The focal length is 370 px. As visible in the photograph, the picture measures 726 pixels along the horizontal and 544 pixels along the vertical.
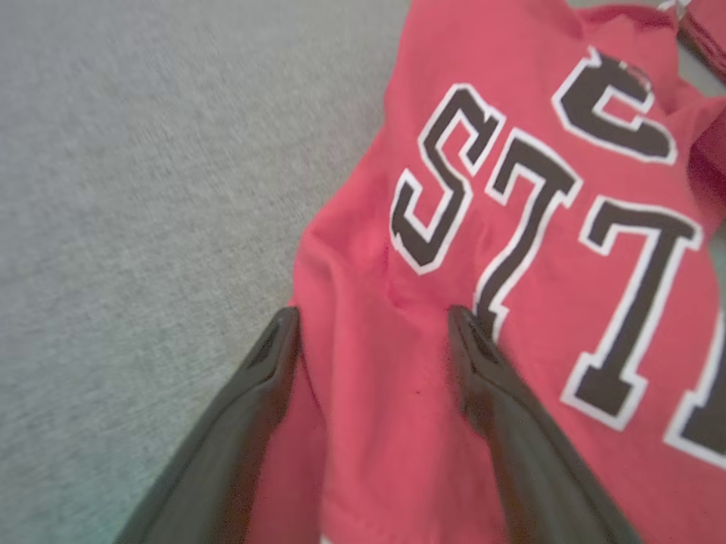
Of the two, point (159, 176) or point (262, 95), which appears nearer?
point (159, 176)

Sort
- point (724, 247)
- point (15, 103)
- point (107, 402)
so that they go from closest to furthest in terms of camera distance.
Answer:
1. point (107, 402)
2. point (15, 103)
3. point (724, 247)

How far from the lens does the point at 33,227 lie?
0.389 ft

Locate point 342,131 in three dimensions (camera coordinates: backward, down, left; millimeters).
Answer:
(-166, -62, 9)

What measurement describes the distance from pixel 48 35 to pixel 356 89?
5.67 inches

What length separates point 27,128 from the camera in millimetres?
139

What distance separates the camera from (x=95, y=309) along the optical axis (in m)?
0.109

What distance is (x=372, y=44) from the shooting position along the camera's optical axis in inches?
8.16

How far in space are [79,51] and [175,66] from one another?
1.68 inches

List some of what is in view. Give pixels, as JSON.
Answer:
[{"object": "garment", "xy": [567, 249]}]

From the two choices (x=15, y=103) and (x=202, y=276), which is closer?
(x=202, y=276)

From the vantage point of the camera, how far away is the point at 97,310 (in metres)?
0.109

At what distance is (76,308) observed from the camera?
10.8 cm

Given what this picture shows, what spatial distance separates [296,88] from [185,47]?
0.192 feet

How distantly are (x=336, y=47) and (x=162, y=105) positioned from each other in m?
0.096

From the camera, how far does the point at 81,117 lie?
146 millimetres

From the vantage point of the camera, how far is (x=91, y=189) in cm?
12.9

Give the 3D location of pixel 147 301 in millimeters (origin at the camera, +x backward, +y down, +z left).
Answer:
(-113, 9, 66)
